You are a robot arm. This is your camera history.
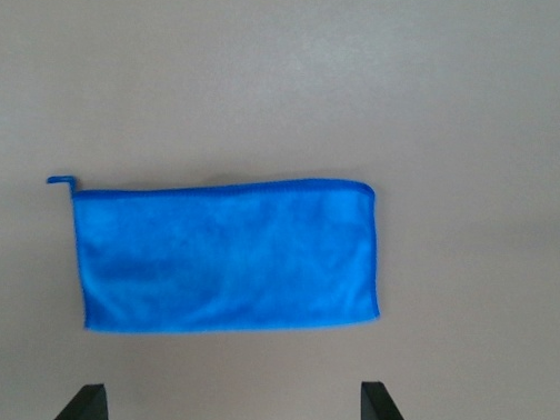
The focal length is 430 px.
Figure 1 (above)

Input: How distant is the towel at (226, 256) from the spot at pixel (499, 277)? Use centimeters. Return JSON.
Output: {"value_cm": 27.5}
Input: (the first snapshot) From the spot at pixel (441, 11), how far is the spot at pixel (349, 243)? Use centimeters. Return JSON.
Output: {"value_cm": 21.9}
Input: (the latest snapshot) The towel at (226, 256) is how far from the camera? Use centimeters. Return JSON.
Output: {"value_cm": 42.1}
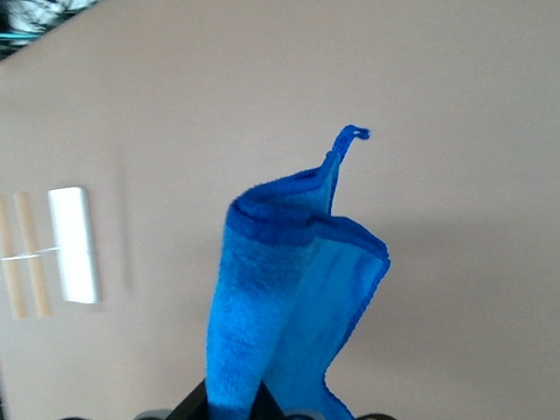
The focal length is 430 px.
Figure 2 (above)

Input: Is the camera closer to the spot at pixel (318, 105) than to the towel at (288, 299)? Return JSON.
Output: {"value": false}
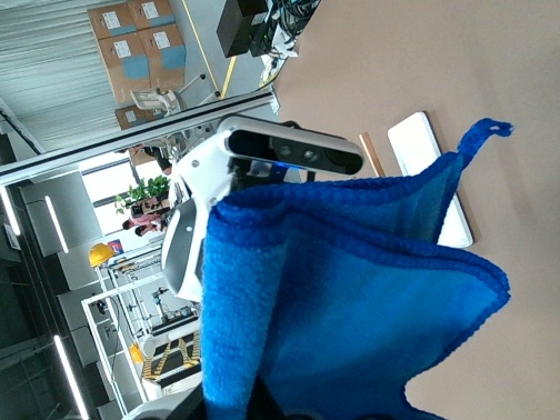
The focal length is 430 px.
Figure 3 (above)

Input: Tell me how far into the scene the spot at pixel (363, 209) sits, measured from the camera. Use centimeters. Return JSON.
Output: {"value_cm": 13.4}
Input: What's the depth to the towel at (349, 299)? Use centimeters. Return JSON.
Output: {"value_cm": 13.9}
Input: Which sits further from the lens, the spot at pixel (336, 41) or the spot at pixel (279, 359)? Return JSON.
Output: {"value": "spot at pixel (336, 41)"}
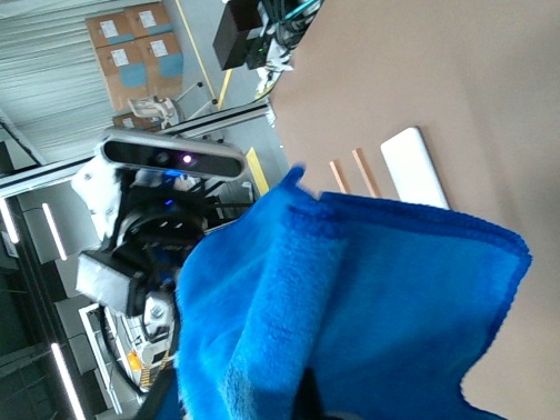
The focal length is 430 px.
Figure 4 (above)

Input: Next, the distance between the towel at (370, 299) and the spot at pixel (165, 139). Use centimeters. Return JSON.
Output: {"value_cm": 20.5}
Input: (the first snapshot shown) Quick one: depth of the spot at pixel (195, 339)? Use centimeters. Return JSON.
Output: {"value_cm": 43.8}
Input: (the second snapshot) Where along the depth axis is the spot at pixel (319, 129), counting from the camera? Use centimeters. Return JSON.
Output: {"value_cm": 53.7}
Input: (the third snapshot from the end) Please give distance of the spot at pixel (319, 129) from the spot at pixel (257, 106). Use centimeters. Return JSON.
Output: {"value_cm": 10.2}
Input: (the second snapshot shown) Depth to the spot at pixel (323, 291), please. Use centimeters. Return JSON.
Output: {"value_cm": 14.1}
